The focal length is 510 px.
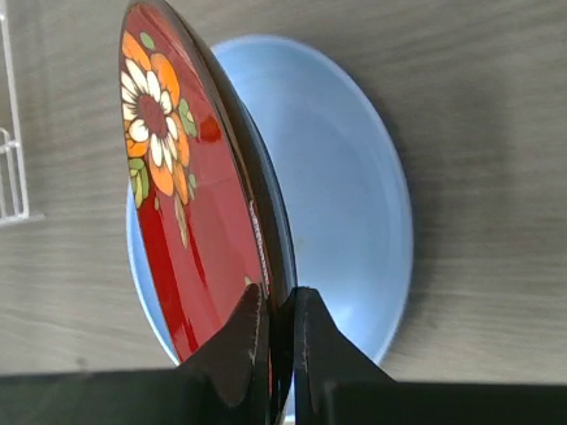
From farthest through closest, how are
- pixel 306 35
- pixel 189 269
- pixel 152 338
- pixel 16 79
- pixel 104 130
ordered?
pixel 16 79 > pixel 104 130 > pixel 152 338 > pixel 306 35 > pixel 189 269

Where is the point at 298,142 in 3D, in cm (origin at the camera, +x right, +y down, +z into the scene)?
(0.8, -3.6, 26.8)

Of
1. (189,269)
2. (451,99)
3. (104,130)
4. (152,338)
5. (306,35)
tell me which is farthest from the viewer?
(104,130)

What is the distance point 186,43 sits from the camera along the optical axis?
0.145 meters

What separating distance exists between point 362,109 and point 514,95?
0.206 feet

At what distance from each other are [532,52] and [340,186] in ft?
0.332

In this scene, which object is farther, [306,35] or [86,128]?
[86,128]

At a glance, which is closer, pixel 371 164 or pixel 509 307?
pixel 509 307

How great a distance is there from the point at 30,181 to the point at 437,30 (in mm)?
394

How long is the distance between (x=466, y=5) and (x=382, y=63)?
0.043 metres

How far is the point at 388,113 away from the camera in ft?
0.786

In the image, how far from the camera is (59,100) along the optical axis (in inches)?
17.04

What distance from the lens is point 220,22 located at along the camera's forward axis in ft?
1.009

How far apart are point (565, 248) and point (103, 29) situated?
0.344m

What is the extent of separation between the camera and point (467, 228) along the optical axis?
21.8cm

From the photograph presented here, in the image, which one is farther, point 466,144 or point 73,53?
point 73,53

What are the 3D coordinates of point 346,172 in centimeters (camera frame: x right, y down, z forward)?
(3.1, -2.0, 25.0)

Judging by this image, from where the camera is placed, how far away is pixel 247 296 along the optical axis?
0.130 meters

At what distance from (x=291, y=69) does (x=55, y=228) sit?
0.967 feet

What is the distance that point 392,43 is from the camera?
0.778ft

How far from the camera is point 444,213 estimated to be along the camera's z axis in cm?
22.4

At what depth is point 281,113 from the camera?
27.2 cm

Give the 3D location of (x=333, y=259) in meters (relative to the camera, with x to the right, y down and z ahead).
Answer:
(0.026, 0.024, 0.257)
